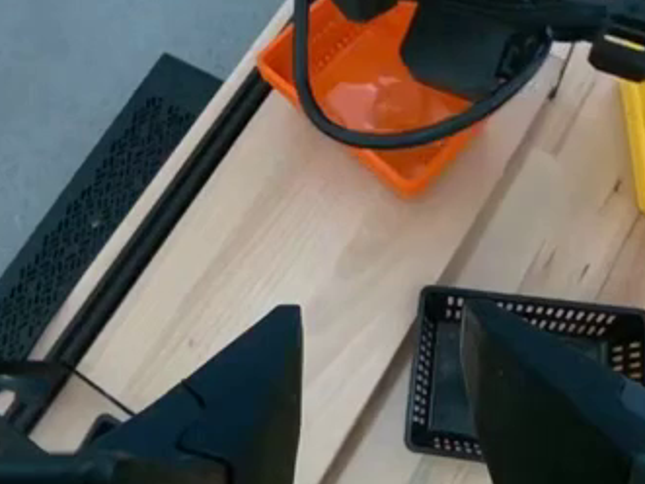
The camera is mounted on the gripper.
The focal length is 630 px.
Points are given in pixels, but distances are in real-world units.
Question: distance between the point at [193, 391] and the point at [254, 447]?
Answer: 0.4 in

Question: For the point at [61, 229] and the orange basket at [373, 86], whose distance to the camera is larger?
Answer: the point at [61, 229]

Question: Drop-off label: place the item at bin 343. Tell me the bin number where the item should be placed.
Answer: The item should be placed at bin 343.

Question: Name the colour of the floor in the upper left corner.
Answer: Bluish grey

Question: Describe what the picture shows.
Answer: A gripper's dark jaws are seen over a pale wooden surface with an orange basket, a black basket and the edge of something yellow, beside a grey floor.

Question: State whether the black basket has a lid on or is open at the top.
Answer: Open at the top

